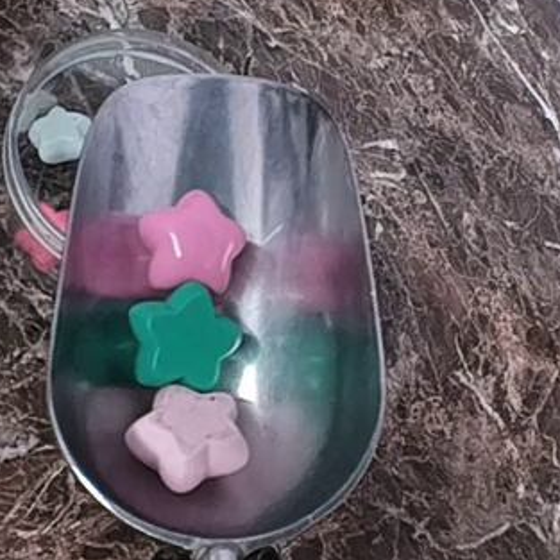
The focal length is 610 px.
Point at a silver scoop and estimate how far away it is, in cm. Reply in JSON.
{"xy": [254, 144], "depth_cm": 13.2}
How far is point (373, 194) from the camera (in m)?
0.293
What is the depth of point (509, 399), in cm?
30.2
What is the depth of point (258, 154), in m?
0.131
